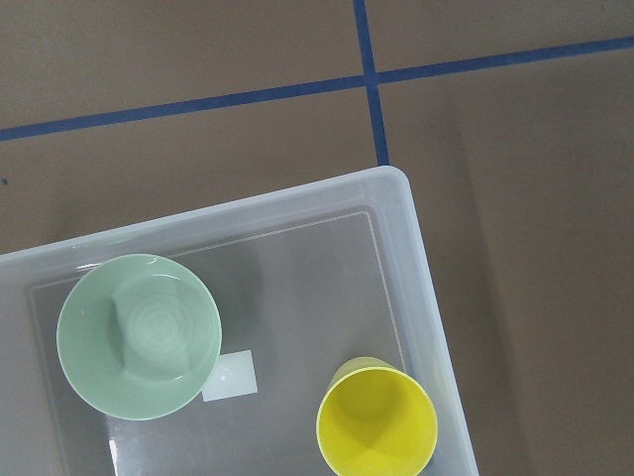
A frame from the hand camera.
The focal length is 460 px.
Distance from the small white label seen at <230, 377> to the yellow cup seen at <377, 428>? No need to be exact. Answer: 12 cm
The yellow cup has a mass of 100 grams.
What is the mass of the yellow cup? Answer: The yellow cup has a mass of 100 grams.
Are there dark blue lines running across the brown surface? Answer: Yes, there are.
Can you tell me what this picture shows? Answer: A pale green bowl or cup and a yellow cup sit in a translucent plastic bin, which rests on a brown surface crossed by blue lines.
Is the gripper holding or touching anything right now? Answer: No gripper is visible in the photo, and nothing appears to be held.
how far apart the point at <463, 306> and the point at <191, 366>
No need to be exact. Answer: 23 cm
